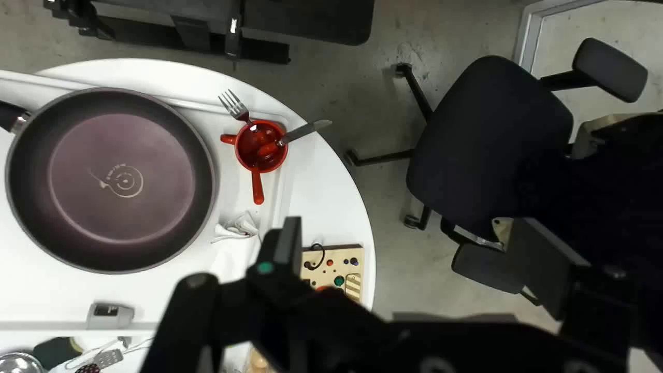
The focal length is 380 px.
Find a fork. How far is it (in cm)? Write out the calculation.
Location: (235, 108)
Opposite edges: (222, 92), (256, 131)
Size in pixels = sqrt((256 - 222)^2 + (131 - 92)^2) = 52 px
Real size ≈ 8.9 cm
Depth = focal length * real size / size in pixels = 380 * 8.9 / 52 = 65.0 cm
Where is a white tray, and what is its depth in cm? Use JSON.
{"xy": [52, 290], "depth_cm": 67.8}
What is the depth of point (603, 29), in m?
1.694
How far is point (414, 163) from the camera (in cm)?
115.3
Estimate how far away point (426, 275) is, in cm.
175.3
